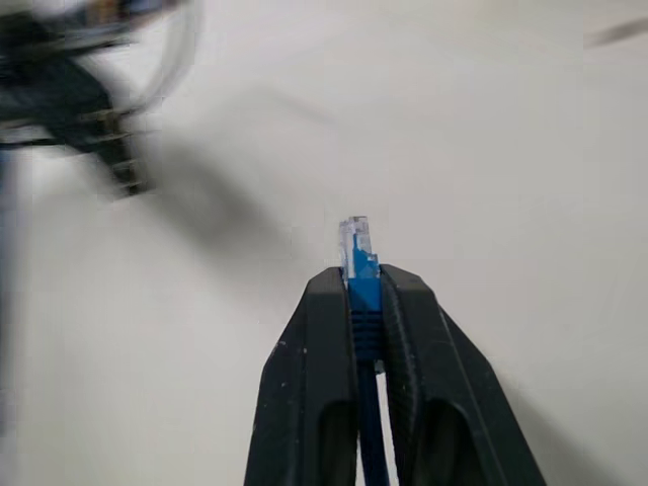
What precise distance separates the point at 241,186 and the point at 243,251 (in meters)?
0.06

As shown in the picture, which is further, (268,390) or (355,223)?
(355,223)

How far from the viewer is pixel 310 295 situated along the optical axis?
0.08m

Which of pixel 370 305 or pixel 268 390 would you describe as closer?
pixel 268 390

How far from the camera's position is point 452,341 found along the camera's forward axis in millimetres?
67

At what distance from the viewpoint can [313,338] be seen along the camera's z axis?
67 mm

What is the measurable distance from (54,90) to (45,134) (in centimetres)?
2.0

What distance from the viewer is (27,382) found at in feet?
0.70

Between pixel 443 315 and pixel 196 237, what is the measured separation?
0.639 ft

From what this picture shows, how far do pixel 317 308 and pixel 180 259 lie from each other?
0.18 meters

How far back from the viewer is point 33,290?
0.848ft

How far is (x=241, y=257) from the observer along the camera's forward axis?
22.1 cm

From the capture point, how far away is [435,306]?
0.244ft

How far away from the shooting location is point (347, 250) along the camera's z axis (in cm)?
9.7

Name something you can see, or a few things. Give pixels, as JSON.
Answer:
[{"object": "blue Ethernet cable", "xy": [356, 265]}]

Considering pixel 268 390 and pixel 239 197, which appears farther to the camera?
pixel 239 197

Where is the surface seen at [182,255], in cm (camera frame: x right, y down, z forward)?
(-8.1, 0.7, 23.7)

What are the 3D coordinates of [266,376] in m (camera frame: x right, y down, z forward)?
(-0.009, 0.022, 0.066)
